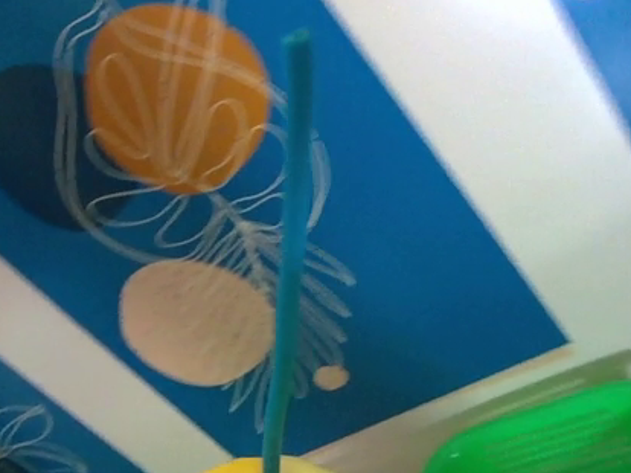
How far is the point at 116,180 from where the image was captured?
0.540 metres

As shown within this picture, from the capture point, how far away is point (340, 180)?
527mm

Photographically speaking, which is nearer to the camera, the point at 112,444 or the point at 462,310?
the point at 462,310

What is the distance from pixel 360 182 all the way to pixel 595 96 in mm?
188

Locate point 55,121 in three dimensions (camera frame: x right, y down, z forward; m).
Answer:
(-0.229, -0.102, 0.514)

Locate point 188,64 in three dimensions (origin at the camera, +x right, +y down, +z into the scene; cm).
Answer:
(-10.3, -13.7, 48.2)

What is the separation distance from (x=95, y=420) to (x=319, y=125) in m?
0.480

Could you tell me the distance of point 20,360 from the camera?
67.4cm

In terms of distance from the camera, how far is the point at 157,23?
46.6 cm

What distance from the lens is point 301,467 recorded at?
84mm

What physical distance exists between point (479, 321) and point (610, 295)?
0.117 meters

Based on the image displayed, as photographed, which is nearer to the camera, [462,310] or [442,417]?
[462,310]

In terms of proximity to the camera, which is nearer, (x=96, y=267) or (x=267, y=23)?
(x=267, y=23)

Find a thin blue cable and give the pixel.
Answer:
(288, 263)

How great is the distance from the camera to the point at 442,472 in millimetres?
622

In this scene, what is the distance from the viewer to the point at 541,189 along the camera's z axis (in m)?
0.519

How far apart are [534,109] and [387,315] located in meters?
0.232

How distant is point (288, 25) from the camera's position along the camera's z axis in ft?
1.513
